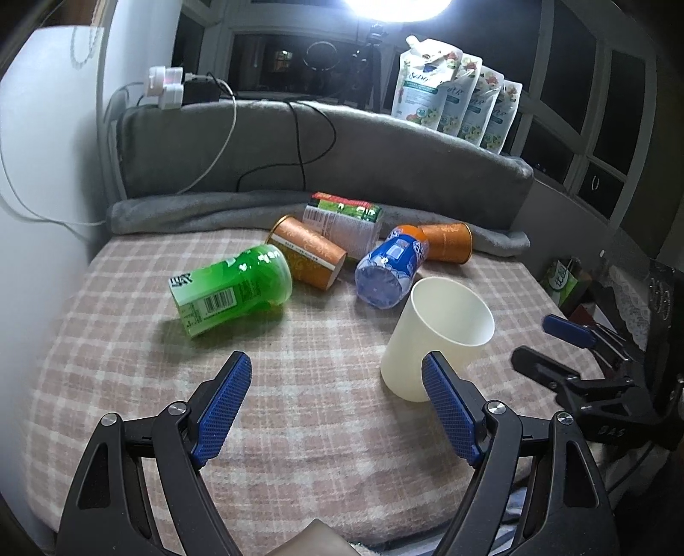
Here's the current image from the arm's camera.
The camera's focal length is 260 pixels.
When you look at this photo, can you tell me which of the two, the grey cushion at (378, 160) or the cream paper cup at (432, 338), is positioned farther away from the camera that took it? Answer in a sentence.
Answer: Comparing the grey cushion at (378, 160) with the cream paper cup at (432, 338), the object at greater depth is the grey cushion.
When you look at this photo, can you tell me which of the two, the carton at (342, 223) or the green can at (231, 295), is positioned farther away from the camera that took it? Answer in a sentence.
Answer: Comparing the carton at (342, 223) with the green can at (231, 295), the object at greater depth is the carton.
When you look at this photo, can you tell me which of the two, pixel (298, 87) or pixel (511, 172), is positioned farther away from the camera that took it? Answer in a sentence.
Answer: Comparing pixel (298, 87) with pixel (511, 172), the object at greater depth is pixel (298, 87).
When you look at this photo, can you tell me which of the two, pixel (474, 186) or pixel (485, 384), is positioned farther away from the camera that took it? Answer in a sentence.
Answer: Comparing pixel (474, 186) with pixel (485, 384), the object at greater depth is pixel (474, 186).
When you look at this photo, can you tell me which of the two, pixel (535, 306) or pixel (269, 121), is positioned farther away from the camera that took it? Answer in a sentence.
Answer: Comparing pixel (535, 306) with pixel (269, 121), the object at greater depth is pixel (535, 306).
